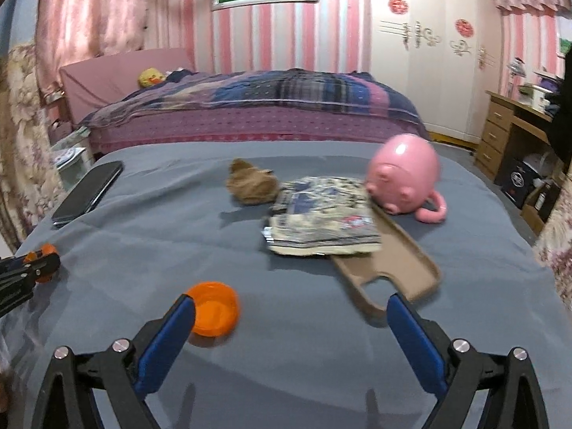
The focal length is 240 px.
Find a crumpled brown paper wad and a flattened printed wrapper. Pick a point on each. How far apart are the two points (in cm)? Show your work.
Crumpled brown paper wad: pixel (252, 187), depth ≈ 23.8 cm
Flattened printed wrapper: pixel (323, 215), depth ≈ 21.0 cm
Offset across the image ≈ 7.2 cm
Depth offset = 23.8 - 21.0 = 2.8 cm
Distance = sqrt(offset across the image^2 + depth offset^2) = sqrt(7.2^2 + 2.8^2) = 7.7 cm
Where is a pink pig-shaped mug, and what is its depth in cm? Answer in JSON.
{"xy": [404, 173], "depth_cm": 21.4}
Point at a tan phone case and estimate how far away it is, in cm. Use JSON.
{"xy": [396, 278], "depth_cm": 17.6}
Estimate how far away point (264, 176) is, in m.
0.240
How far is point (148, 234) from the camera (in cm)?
22.0
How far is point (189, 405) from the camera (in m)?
0.103
